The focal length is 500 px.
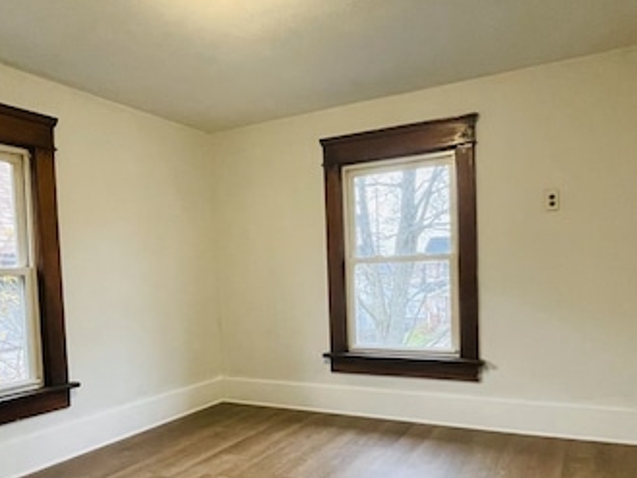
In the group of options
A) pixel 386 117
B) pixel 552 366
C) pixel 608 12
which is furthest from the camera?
pixel 386 117

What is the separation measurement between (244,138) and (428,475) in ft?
9.95

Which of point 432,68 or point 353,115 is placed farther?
point 353,115

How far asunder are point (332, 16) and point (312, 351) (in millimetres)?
2459

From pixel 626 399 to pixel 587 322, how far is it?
0.52m

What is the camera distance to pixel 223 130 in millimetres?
4475

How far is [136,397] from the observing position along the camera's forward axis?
3.60 metres

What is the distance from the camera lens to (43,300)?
3.11 metres

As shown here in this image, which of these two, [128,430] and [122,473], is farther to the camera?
[128,430]

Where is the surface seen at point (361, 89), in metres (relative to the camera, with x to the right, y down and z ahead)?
(0.30, -1.00, 3.65)

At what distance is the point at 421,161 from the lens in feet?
12.2

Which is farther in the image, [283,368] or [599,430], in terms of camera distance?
[283,368]

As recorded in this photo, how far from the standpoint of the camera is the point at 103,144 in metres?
3.59

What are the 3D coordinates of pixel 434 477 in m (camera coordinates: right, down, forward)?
(0.62, 1.28, 2.55)

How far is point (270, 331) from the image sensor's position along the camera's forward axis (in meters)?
4.25

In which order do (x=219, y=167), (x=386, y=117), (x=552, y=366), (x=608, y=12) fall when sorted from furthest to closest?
(x=219, y=167) → (x=386, y=117) → (x=552, y=366) → (x=608, y=12)

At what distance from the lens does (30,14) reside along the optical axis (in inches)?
99.2

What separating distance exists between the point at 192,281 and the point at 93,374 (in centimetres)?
116

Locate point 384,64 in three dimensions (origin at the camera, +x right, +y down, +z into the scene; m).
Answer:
(0.40, -1.03, 3.23)

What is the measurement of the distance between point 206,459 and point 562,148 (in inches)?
116

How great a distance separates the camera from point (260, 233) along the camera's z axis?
4.31 metres

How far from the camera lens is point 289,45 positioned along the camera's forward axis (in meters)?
2.92

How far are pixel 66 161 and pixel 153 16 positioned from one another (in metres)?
1.26
